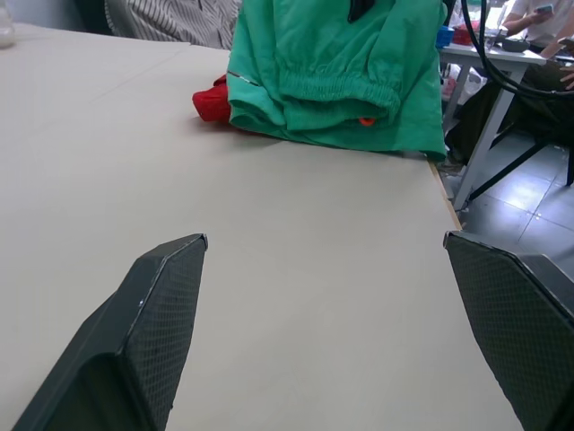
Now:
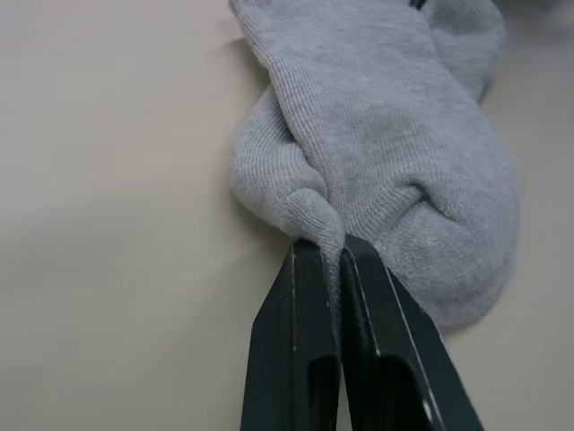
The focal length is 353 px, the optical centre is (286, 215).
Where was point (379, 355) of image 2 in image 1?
on the gripper
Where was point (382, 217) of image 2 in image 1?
out of view
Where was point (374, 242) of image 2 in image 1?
out of view
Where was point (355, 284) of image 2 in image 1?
on the gripper
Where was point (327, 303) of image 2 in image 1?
on the gripper
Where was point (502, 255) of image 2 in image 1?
out of view
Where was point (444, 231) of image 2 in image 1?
out of view
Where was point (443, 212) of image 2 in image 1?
out of view
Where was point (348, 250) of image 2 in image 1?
on the gripper
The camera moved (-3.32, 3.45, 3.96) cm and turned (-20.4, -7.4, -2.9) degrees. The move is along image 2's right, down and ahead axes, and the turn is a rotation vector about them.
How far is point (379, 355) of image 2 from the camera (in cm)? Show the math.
In image 1: it moves with the camera, so can't triangulate
Depth: about 5.8 cm
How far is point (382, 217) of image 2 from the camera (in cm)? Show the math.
In image 1: out of view, so can't triangulate
Depth: about 10.0 cm
